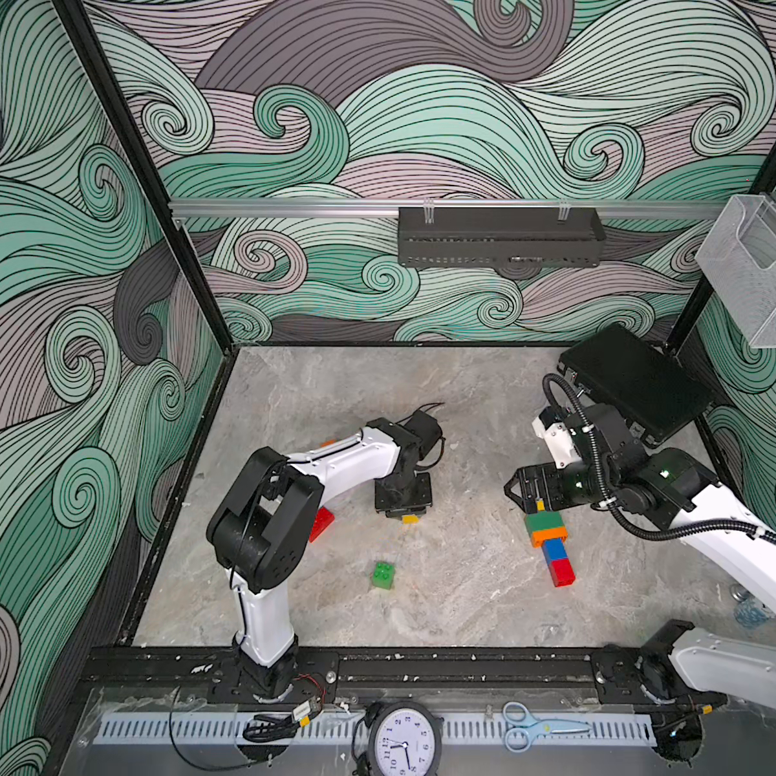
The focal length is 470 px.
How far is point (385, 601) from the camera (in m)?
0.828
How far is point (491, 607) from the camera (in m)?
0.823
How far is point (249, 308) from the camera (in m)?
1.202
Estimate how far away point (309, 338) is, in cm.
127.1
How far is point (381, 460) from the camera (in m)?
0.636
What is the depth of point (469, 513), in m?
0.937
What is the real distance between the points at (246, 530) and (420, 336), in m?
0.831
